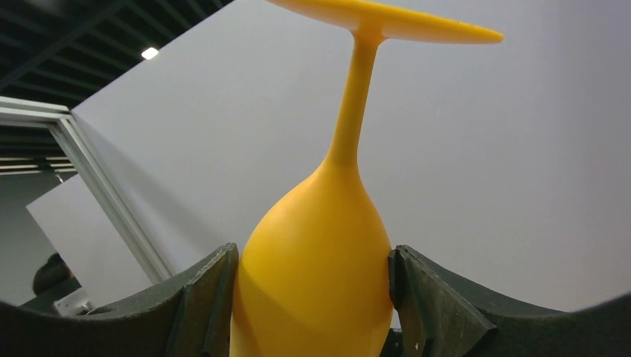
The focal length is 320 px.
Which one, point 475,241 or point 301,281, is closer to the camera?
point 301,281

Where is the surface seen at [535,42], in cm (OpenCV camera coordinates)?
(35.6, -23.4, 53.1)

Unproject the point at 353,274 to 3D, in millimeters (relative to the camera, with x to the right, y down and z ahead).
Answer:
(11, 32, 112)

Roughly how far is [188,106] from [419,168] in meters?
0.43

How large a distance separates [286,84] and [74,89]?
2620mm

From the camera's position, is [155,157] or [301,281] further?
[155,157]

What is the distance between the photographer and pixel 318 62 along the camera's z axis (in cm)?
54.2

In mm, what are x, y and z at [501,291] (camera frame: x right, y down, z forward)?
(331, 200, 587)

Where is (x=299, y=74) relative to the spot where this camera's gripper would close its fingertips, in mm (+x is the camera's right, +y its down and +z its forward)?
(-36, -211, 400)

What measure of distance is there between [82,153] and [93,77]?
7.766ft

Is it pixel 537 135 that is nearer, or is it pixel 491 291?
pixel 491 291

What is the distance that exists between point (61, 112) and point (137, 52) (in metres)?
2.29

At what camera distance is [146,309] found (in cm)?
6.5

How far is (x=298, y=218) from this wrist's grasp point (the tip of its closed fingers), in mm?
38

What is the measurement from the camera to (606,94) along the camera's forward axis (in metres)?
0.53

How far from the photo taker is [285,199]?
0.12 m

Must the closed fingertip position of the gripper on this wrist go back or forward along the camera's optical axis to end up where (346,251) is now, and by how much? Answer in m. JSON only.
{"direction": "back", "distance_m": 0.036}

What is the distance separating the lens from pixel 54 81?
2.23m

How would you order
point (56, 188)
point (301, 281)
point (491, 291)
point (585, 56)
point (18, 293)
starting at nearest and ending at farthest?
point (491, 291)
point (301, 281)
point (585, 56)
point (56, 188)
point (18, 293)

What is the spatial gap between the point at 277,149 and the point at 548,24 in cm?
49.8

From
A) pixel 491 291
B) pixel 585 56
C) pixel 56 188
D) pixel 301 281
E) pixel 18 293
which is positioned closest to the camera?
pixel 491 291

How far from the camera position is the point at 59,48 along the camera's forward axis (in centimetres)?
201.9

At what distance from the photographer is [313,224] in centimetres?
11.2

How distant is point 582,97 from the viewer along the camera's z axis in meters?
0.54

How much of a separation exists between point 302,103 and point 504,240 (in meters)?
0.44

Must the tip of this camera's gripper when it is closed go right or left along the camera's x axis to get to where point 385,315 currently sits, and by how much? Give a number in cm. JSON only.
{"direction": "right", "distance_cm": 2.6}

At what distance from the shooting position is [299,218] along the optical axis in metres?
0.11
